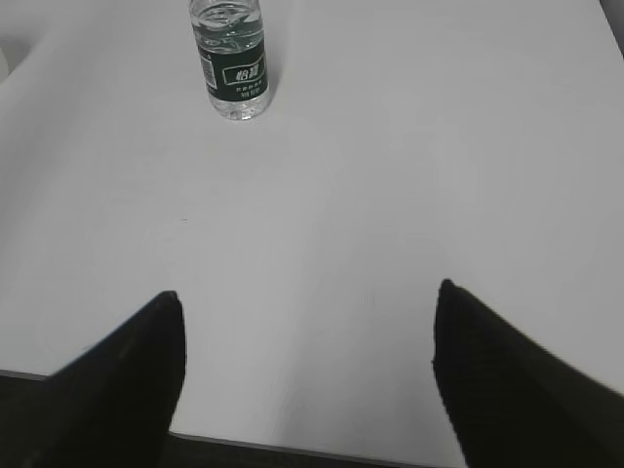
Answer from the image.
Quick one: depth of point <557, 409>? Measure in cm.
Maybe 7.0 centimetres.

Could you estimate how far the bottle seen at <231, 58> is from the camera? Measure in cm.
That's 41.7 centimetres.

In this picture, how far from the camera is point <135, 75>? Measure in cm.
Point <135, 75> sits about 51.4 centimetres away.

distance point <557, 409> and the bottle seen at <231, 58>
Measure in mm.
400 millimetres

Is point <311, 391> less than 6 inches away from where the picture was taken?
no

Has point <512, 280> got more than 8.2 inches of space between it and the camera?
yes

